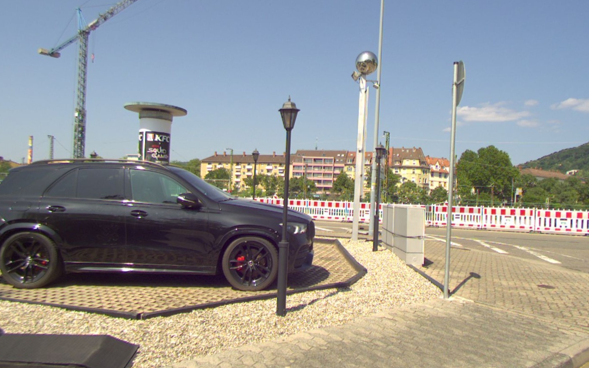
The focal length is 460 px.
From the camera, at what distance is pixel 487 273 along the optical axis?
822cm

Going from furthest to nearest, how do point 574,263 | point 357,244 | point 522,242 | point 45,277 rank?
point 522,242
point 574,263
point 357,244
point 45,277

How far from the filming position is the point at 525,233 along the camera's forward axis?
18707mm

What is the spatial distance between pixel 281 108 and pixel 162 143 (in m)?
13.9

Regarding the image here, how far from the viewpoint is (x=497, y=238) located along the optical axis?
16.7 m

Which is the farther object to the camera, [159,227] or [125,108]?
[125,108]

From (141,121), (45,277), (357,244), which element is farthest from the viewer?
(141,121)

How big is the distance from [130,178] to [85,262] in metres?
1.27

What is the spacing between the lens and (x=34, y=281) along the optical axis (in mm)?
6014

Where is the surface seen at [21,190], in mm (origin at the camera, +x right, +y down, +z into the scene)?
(-3780, 89, 6350)

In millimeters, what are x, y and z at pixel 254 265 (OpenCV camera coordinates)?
(-550, 1076, 6221)

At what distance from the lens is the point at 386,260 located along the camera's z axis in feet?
28.5

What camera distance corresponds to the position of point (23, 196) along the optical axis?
626 centimetres

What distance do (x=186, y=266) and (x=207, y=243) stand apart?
410 millimetres

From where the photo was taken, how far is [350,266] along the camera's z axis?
836 cm

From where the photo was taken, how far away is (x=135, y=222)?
616cm

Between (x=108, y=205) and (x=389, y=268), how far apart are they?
4680mm

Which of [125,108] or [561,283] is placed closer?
[561,283]

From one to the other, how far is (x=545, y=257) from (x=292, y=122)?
1052 centimetres

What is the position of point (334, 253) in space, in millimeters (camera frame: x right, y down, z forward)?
(847, 1437, 9711)

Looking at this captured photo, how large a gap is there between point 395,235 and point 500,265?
2362 millimetres

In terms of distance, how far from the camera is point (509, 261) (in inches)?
421

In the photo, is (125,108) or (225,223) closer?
(225,223)
